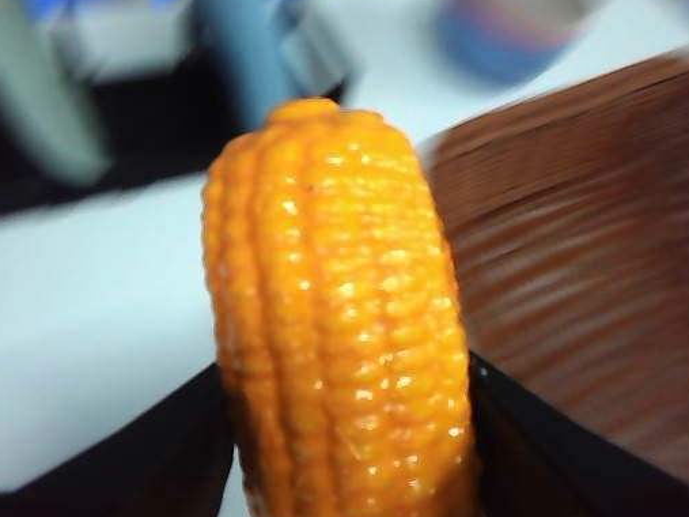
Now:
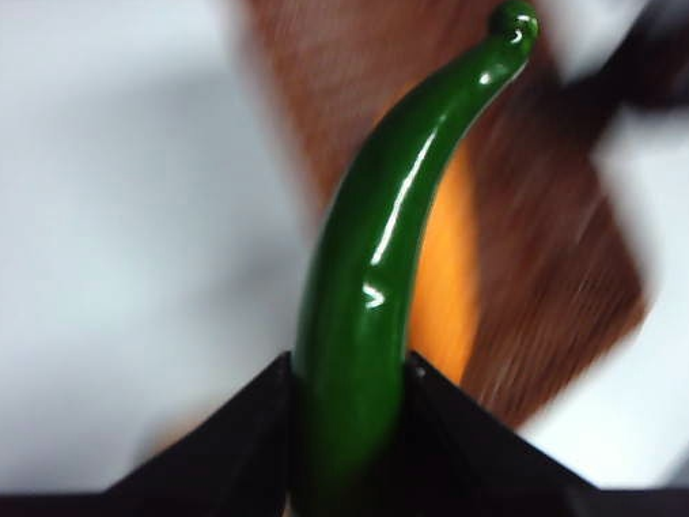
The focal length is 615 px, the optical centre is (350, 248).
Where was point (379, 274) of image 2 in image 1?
moved
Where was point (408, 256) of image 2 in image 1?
moved
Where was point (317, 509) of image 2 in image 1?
moved
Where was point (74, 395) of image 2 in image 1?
out of view
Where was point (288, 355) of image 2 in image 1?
on the gripper
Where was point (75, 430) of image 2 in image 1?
out of view
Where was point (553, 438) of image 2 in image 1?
out of view
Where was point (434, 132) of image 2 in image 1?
moved
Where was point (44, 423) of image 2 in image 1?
out of view
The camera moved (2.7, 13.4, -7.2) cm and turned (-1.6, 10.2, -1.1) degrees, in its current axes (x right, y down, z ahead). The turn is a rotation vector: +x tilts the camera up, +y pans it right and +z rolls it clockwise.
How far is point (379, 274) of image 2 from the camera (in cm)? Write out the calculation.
Same point in image 1: it moved, so can't triangulate
Estimated depth: about 10.5 cm
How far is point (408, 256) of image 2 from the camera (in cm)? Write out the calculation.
Same point in image 1: it moved, so can't triangulate
Estimated depth: about 10.9 cm
